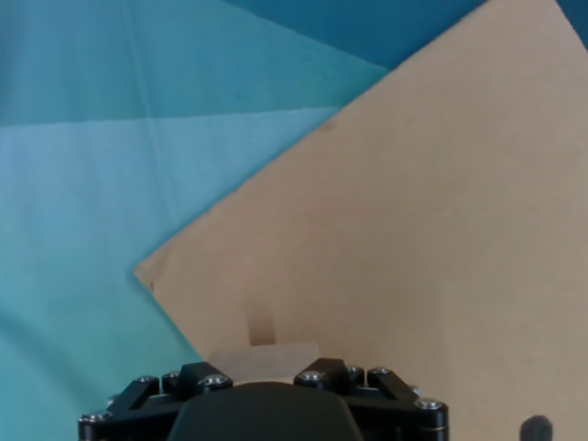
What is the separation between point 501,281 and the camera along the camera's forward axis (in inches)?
13.31

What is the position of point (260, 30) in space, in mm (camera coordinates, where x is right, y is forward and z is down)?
(-20, 329, -112)

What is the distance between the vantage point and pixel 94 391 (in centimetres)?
34.1

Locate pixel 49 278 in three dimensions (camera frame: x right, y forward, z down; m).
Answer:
(-0.151, 0.335, 0.036)

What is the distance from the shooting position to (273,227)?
332mm

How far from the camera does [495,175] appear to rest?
33.4cm

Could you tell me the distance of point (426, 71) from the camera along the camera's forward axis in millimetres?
329

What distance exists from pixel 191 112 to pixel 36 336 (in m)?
0.169

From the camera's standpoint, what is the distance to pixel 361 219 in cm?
33.3

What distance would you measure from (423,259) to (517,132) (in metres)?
0.091

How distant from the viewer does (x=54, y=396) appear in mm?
341

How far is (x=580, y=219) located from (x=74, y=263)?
1.002ft

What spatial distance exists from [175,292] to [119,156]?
0.293 feet

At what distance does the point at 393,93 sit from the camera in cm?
32.9

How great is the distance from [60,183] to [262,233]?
0.127 meters

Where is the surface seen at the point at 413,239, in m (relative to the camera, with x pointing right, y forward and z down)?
(0.071, 0.335, 0.011)

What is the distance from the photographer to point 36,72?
1.067 ft

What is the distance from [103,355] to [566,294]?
0.284 metres
